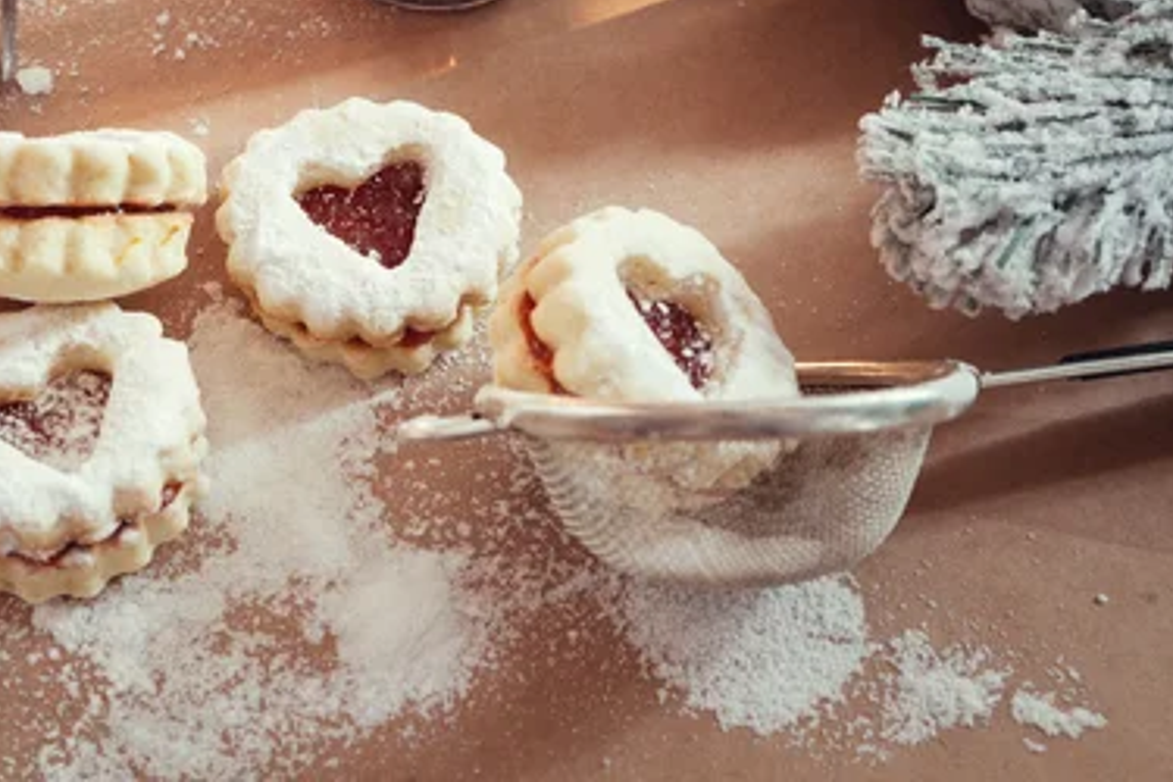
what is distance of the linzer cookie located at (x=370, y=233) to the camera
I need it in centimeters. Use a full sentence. The distance from the camera to the linzer cookie located at (x=370, y=233) is 51.4 centimeters.
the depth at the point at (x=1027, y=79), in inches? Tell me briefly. The depth of the point at (x=1027, y=79) is 20.0 inches.
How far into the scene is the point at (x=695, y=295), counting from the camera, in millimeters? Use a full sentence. Along the camera's viewing axis, the point at (x=695, y=295) is 496 millimeters out.
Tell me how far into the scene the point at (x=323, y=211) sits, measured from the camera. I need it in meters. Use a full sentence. The point at (x=323, y=211) lies at roughly 0.517 meters from the camera.
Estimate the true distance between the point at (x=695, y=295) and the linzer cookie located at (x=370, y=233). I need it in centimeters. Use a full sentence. The straight-line distance between the point at (x=695, y=295) and the linzer cookie located at (x=370, y=233) is 5.7 centimeters.
